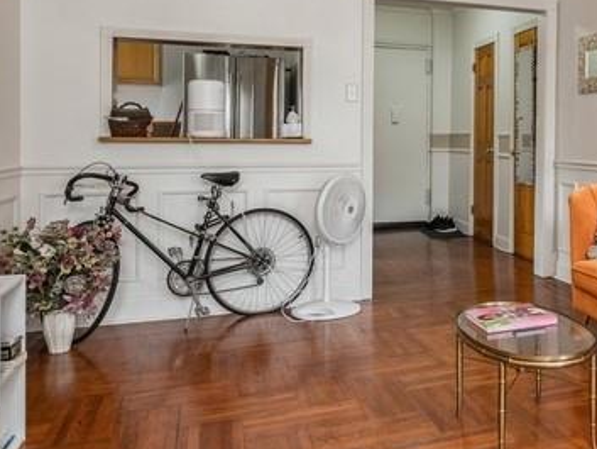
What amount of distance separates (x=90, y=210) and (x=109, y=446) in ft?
6.38

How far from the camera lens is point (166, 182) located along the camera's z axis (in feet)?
14.3

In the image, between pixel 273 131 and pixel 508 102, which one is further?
pixel 508 102

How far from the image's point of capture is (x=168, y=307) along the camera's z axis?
4.39 meters

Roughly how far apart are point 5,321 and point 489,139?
4.86m

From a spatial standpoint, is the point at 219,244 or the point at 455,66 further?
the point at 455,66

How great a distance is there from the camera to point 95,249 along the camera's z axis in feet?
12.4

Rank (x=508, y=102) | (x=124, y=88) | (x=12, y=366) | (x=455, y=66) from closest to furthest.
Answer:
(x=12, y=366) < (x=124, y=88) < (x=508, y=102) < (x=455, y=66)

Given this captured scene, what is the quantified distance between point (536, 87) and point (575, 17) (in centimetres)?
72

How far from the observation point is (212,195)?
4.34 metres

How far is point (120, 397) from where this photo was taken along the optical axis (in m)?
3.14

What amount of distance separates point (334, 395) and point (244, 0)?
2556 mm

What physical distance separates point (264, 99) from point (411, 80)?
3598 millimetres

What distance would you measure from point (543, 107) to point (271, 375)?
9.62 ft

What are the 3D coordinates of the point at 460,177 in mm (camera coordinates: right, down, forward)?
(1842, -536, 7423)

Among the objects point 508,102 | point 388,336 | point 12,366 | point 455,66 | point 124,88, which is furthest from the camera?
point 455,66

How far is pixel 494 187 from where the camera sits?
633 cm

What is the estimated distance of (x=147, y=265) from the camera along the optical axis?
4353 mm

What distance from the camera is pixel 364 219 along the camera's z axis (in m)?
4.38

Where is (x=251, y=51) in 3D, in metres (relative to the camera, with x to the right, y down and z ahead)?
(-0.26, -1.09, 4.38)

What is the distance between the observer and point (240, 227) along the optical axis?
4.41 meters

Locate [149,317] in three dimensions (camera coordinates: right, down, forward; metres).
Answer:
(-0.81, 0.53, 4.38)

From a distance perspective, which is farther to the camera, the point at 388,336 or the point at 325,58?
the point at 325,58
